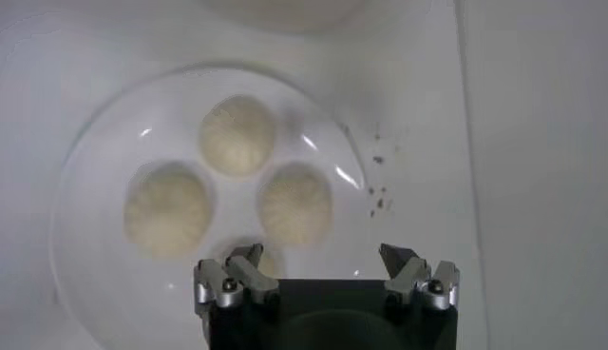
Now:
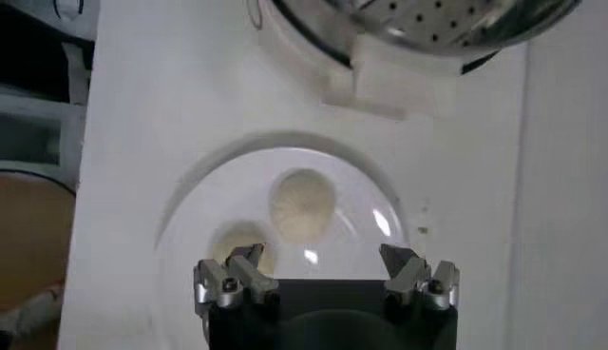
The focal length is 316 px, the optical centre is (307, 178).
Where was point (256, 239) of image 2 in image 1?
[187, 181]
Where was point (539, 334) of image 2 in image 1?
[511, 253]
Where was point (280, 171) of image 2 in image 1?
[208, 100]
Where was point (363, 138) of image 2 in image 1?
[300, 66]
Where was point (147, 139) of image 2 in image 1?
[37, 73]
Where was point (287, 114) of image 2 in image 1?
[211, 43]
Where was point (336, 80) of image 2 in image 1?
out of view
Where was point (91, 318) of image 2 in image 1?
out of view
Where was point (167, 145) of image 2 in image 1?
[65, 79]
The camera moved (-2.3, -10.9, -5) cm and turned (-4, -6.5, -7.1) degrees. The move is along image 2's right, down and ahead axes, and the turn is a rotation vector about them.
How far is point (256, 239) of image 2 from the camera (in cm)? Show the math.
Same point in image 1: (187, 181)
Lens distortion: small
With the camera's turn undone = (187, 181) rotated by (4, 6.5, 7.1) degrees = (228, 147)
Shift in y = 147 - 239 = -92 px
Pixels from centre = 147 - 178 = -31 px
Depth = (focal length * move down - pixels from centre * move ahead) / shift = (316 * (-10.9) - (-31) * (-5)) / (-92) = (-3444.4 - 155) / (-92) = -3599.4 / (-92) = 39.1 cm
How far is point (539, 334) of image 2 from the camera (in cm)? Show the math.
Same point in image 1: (511, 253)
Lens distortion: small
With the camera's turn undone = (511, 253) rotated by (4, 6.5, 7.1) degrees = (551, 264)
Shift in y = 264 - 334 = -70 px
Pixels from centre = 264 - 178 = 86 px
Depth = (focal length * move down - pixels from centre * move ahead) / shift = (316 * (-10.9) - 86 * (-5)) / (-70) = (-3444.4 - (-430)) / (-70) = -3014.4 / (-70) = 43.1 cm
